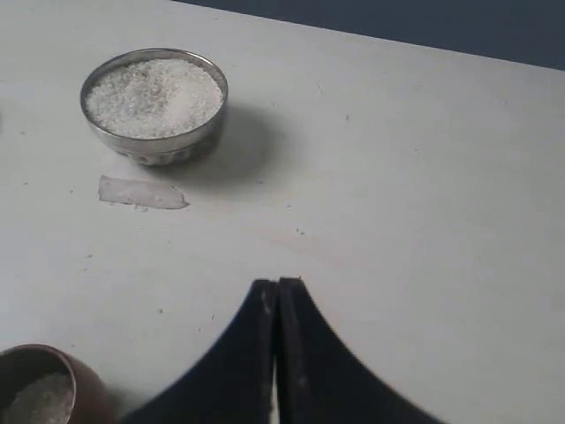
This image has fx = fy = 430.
Input: Of point (390, 311) and point (167, 45), which is a longer way from the camera?
Output: point (167, 45)
Input: how far away is point (89, 365) from the camera in this shot
Give it in inches. Digits only.
Output: 12.7
Input: Need the closer of point (161, 237) and point (514, 187) to the camera.
Output: point (161, 237)
Input: How far does point (554, 49) lie from the point of view of this shot, in inches? Digits only.
Output: 22.8
